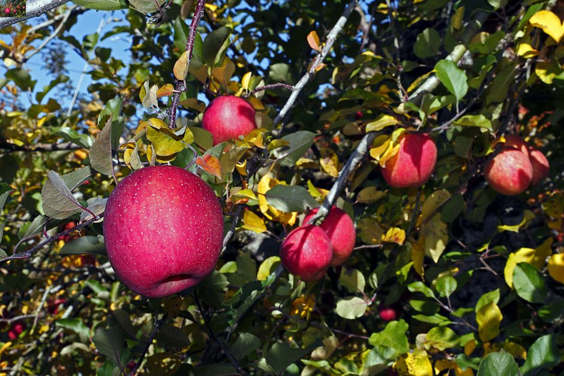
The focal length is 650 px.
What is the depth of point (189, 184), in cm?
50.3
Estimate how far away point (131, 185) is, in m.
0.496
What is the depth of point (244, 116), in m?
0.674
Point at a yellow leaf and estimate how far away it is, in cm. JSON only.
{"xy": [435, 237], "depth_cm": 76.5}
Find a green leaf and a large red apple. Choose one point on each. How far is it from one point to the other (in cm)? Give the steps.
Green leaf: at (102, 150), depth ~ 50.5 cm
Large red apple: at (162, 230), depth ~ 48.7 cm
Difference across the image ~ 7.9 cm
Depth difference = 50.5 - 48.7 = 1.8 cm
Straight-line distance = sqrt(difference across the image**2 + depth difference**2) = sqrt(7.9**2 + 1.8**2) = 8.1 cm
